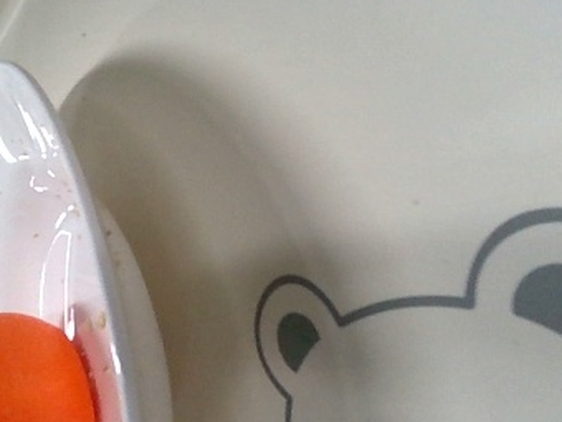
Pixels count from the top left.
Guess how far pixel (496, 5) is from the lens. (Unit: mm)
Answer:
124 mm
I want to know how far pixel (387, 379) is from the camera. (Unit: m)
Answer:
0.15 m
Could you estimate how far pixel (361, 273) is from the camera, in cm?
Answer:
15 cm
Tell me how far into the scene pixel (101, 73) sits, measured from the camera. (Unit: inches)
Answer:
9 in
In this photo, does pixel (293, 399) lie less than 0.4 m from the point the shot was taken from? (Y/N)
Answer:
Y
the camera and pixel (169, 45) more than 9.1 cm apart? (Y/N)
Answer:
Y
